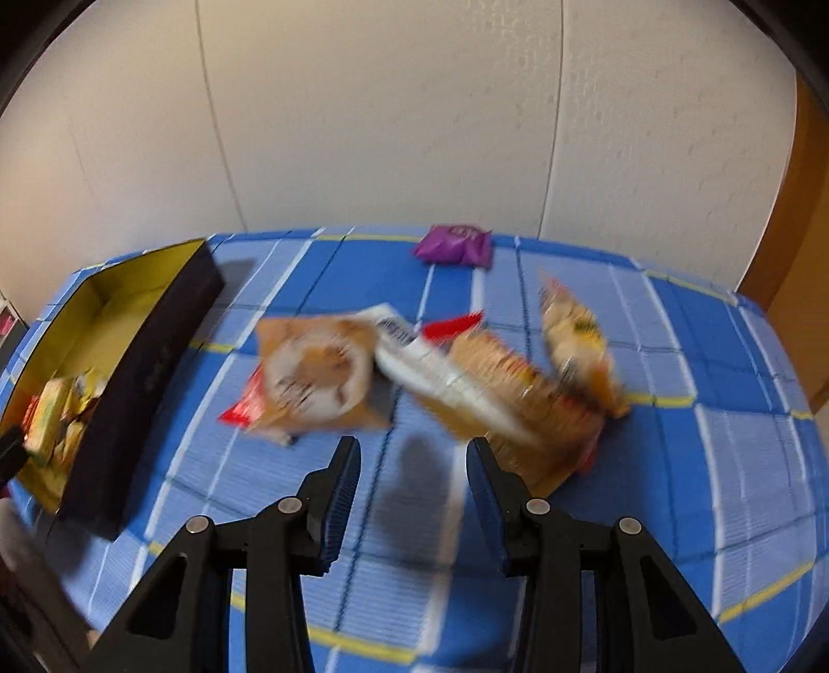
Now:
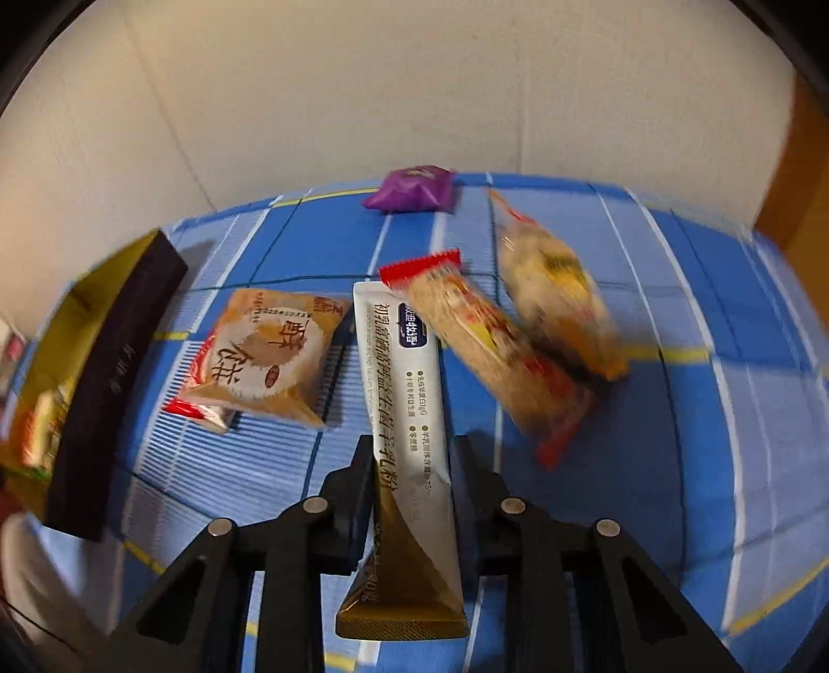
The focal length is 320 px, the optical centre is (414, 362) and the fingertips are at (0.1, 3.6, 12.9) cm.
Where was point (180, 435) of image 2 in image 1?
[227, 444]
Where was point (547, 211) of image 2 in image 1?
[567, 276]
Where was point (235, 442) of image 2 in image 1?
[294, 457]
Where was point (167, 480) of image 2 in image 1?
[210, 488]
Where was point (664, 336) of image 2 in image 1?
[658, 386]
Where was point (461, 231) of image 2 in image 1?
[496, 286]
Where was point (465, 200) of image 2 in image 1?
[498, 258]
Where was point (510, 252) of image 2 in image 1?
[549, 316]
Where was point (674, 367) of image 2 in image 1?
[665, 411]
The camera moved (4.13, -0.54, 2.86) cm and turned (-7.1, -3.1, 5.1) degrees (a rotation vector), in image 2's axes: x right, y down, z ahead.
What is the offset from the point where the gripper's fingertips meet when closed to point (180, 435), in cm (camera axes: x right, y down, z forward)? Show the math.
Match in image 1: (227, 444)
Lens distortion: too large to triangulate
Estimated depth ≈ 15.5 cm
Right of the camera ≈ -14.5 cm
Down from the camera ≈ 4.5 cm
From the fingertips = (right, down, depth) - fingertips = (-14.5, 4.5, 15.5) - (0.1, 3.6, 12.9) = (-14.6, 0.9, 2.6) cm
Between the fingers? no
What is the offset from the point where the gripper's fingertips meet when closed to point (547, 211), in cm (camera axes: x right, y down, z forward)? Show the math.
Match in image 1: (567, 276)
Lens distortion: noticeable, but triangulation still works here
Corrected for the turn = (567, 276) rotated by (7.1, 3.1, -5.1) degrees = (586, 213)
Shift in x = 586 - 547 = 39 px
Pixels from centre = 586 - 414 = 172 px
Depth = (focal length * move right - pixels from centre * move ahead) / shift = (320 * 4.13 - 172 * 2.86) / 39 = (1321.6 - 491.92) / 39 = 829.68 / 39 = 21.3 cm
Right of the camera ≈ 10.3 cm
Down from the camera ≈ -11.7 cm
From the fingertips = (right, down, depth) - fingertips = (10.3, -11.7, 21.3) - (0.1, 3.6, 12.9) = (10.2, -15.3, 8.4) cm
Between the fingers? no
